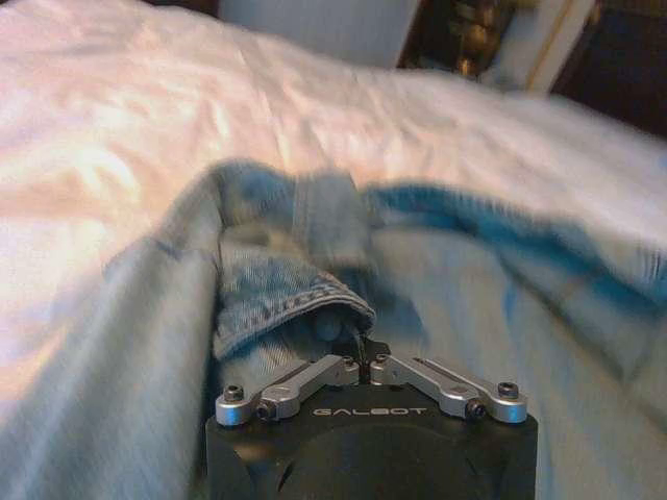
Would you say the surface at (549, 32) or the surface at (452, 299) is farther from the camera? Reply in plain English.
The surface at (549, 32) is further away.

Let me know the depth of the surface at (292, 57). Reply in plain English.
The surface at (292, 57) sits about 118.0 centimetres away.

What's the camera's distance to the surface at (393, 305)? Reply in plain English.
The surface at (393, 305) sits about 34.7 centimetres away.

What's the camera's distance to the surface at (455, 103)? Reply in plain English.
The camera is 120.1 centimetres from the surface at (455, 103).

